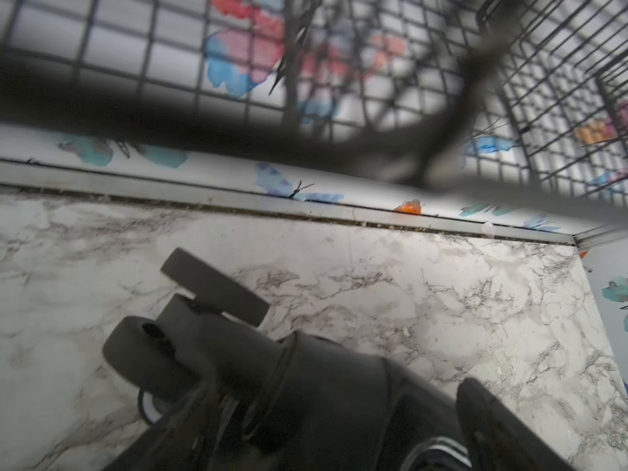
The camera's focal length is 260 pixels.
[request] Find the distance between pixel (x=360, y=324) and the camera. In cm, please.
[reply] 34.4
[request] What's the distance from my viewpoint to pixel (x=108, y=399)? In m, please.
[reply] 0.242
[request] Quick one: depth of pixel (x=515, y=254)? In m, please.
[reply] 0.494
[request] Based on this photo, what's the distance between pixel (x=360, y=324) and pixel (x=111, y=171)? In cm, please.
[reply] 32.6
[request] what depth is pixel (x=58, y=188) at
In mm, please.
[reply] 276
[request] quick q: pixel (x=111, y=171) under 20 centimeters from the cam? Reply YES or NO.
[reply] NO
